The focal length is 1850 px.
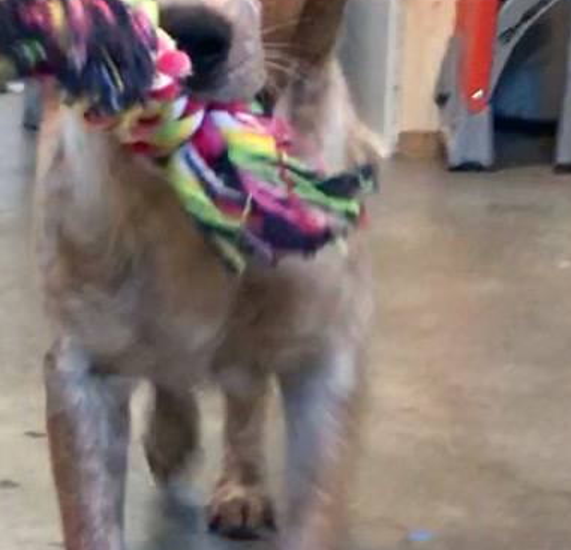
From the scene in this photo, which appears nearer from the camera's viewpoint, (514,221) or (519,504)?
(519,504)

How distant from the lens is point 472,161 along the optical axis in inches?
158

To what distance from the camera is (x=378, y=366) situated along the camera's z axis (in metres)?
2.63

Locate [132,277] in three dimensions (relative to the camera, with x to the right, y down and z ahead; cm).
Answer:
(-13, 0, 163)

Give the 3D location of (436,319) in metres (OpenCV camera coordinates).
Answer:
(0.23, 0.07, 2.88)

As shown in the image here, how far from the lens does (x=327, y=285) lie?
1678 mm

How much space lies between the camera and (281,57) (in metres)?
1.63

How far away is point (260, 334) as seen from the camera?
1672 mm

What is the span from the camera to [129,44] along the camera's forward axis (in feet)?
4.45

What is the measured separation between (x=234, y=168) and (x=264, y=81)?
13cm

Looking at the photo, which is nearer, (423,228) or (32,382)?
(32,382)

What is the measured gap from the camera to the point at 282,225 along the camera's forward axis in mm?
1452

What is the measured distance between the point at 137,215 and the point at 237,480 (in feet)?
1.78

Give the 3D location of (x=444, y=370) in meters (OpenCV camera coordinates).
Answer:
(0.22, 0.13, 2.62)

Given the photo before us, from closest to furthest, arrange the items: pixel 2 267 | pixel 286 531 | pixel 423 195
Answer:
pixel 286 531
pixel 2 267
pixel 423 195

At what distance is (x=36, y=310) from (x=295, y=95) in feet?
4.07

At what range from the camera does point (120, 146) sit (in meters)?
1.59

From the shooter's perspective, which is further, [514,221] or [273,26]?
[514,221]

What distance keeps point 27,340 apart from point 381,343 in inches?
20.4

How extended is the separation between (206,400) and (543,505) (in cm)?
55

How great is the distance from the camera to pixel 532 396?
2.52m

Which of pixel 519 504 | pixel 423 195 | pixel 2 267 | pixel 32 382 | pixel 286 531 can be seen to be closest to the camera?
pixel 286 531

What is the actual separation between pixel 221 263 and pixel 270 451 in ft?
2.41
